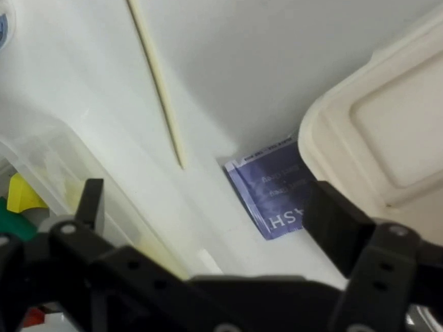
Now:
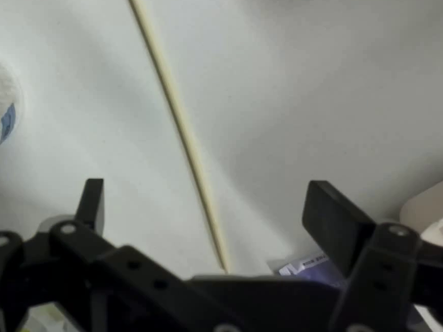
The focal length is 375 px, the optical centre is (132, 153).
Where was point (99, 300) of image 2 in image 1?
on the gripper
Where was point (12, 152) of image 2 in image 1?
[5, 60]
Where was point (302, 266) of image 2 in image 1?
[244, 161]
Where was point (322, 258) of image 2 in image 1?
[260, 154]
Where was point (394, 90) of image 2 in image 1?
[319, 3]
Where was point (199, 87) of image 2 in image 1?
[158, 3]
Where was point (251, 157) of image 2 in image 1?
[201, 65]
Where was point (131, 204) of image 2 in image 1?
[103, 107]
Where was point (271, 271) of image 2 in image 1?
[219, 167]
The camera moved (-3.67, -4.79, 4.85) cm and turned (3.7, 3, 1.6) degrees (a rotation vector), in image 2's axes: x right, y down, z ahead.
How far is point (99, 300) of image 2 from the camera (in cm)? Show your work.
Match in image 1: it moves with the camera, so can't triangulate
Estimated depth ≈ 9.6 cm
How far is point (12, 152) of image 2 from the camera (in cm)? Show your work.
Match in image 1: (5, 60)
Lens distortion: small
Without the rotation = (5, 60) rotated by (-3.7, -3, -1.6) degrees = (-18, 88)
Disparity in y = 88 − 152 = -64 px
Pixels from centre = 88 − 153 = -65 px
Depth = (focal length × move down − pixels from centre × move ahead) / disparity = (375 × (-4.79) − (-65) × 4.85) / (-64) = (-1796.25 − (-315.25)) / (-64) = -1481 / (-64) = 23.1 cm
